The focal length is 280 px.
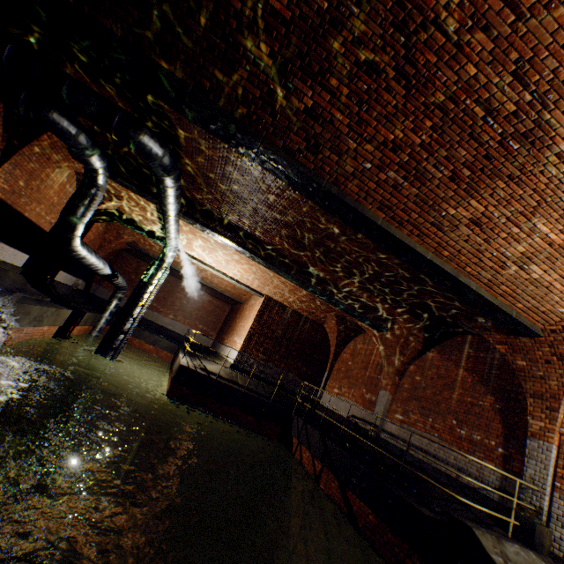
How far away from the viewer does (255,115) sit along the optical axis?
432 cm

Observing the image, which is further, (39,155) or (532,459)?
(39,155)

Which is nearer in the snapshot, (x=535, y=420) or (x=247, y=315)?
(x=535, y=420)

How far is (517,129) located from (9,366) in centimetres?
1348

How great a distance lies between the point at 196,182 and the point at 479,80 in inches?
251

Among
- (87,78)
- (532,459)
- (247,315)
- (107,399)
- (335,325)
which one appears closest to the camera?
(87,78)

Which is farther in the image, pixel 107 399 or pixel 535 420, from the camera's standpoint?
pixel 107 399

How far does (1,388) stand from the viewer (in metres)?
9.23

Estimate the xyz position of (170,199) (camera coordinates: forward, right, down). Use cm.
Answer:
(766, -303, -224)

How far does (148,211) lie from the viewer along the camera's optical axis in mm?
11586

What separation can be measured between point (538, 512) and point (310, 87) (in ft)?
29.1

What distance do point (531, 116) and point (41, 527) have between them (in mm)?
13209

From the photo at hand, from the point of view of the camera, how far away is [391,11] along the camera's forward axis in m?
2.79

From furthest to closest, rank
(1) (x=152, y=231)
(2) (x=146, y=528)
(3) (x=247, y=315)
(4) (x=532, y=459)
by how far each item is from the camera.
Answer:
(3) (x=247, y=315)
(1) (x=152, y=231)
(2) (x=146, y=528)
(4) (x=532, y=459)

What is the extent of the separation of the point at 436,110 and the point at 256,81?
2381 millimetres

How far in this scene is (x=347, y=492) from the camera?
7418 mm

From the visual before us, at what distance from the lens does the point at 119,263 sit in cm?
2141

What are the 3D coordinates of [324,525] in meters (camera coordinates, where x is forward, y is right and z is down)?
(7.54, 1.14, 6.51)

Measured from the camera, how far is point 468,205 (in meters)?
4.40

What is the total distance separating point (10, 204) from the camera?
873 centimetres

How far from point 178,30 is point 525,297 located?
746 centimetres

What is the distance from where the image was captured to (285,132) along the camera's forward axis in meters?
4.39

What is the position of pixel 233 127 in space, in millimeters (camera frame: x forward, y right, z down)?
(4469, -775, -2451)
